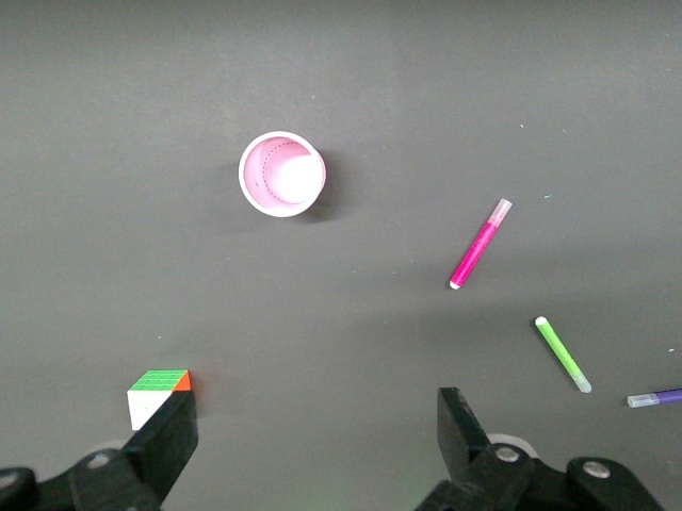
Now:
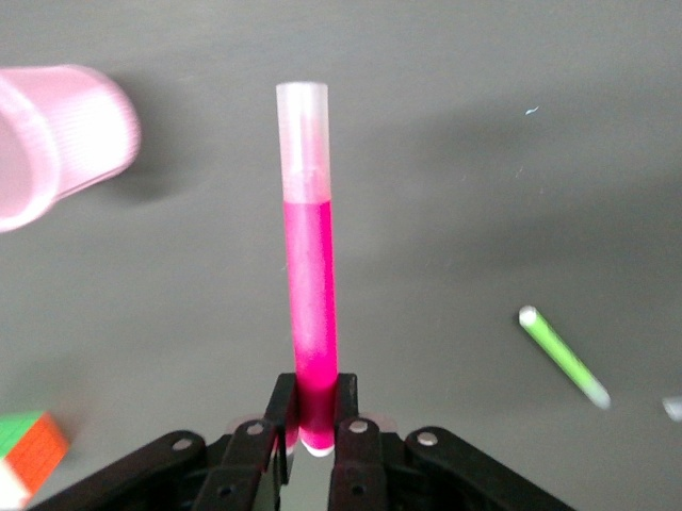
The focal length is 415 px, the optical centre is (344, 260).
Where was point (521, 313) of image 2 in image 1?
[537, 319]
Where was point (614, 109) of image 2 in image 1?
[588, 199]
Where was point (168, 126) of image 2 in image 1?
[344, 180]
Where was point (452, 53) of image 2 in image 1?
[506, 161]
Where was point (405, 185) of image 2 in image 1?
[473, 229]
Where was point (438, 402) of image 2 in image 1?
[477, 383]
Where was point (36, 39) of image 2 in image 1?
[286, 127]
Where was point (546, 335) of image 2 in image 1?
[551, 334]
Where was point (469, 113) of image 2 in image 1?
[512, 193]
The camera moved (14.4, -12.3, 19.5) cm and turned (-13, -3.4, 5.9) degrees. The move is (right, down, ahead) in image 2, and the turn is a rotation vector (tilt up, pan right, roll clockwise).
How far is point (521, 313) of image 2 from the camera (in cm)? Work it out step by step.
Same point in image 1: (537, 319)
Lens distortion: small
With the camera's turn undone = (537, 319) rotated by (13, 3.4, -5.9) degrees = (568, 203)
Disparity in y = 203 - 313 = -110 px
Pixels from centre = 203 - 260 = -57 px
Depth = (focal length * move down - pixels from centre * move ahead) / disparity = (415 * (-12.3) - (-57) * 19.5) / (-110) = (-5104.5 - (-1111.5)) / (-110) = -3993 / (-110) = 36.3 cm
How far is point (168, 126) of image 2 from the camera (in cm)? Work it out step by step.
Same point in image 1: (344, 180)
Lens distortion: small
With the camera's turn undone = (344, 180) rotated by (13, 3.4, -5.9) degrees = (356, 75)
Disparity in x = 356 - 168 = 188 px
Pixels from centre = 356 - 344 = 12 px
Depth = (focal length * move right - pixels from centre * move ahead) / disparity = (415 * 14.4 - 12 * 19.5) / 188 = (5976 - 234) / 188 = 5742 / 188 = 30.5 cm
